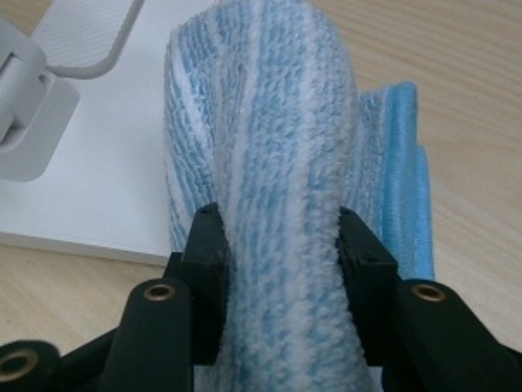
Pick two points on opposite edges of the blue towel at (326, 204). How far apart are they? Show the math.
True size: about 7.8 cm
Edges: (171, 213), (428, 199)
Size in pixels = sqrt((428 - 171)^2 + (213 - 199)^2) = 257 px
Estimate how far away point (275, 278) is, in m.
0.071
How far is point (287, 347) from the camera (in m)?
0.065
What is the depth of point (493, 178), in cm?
14.8
